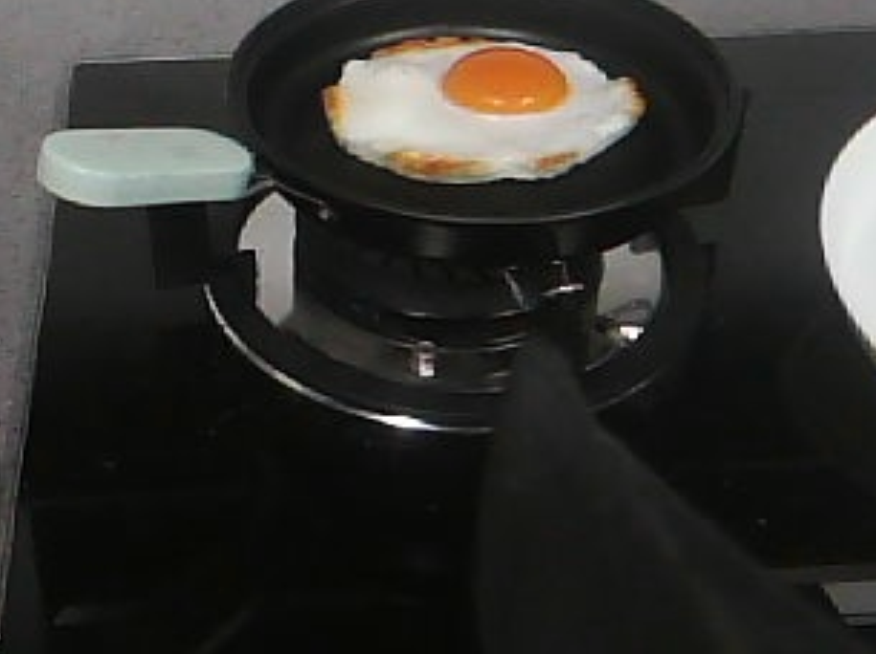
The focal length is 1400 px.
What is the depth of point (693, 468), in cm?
43.5
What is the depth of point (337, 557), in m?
0.409
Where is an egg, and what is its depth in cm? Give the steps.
Pixel: (432, 107)
Opposite edges: (325, 110), (644, 110)
Size in the image = 644 − 325 = 319 px
Actual size ≈ 10.6 cm
Distance from the camera = focal length × actual size ÷ size in the image = 1400 × 10.6 ÷ 319 = 46.5 cm
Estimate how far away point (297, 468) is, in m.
0.438
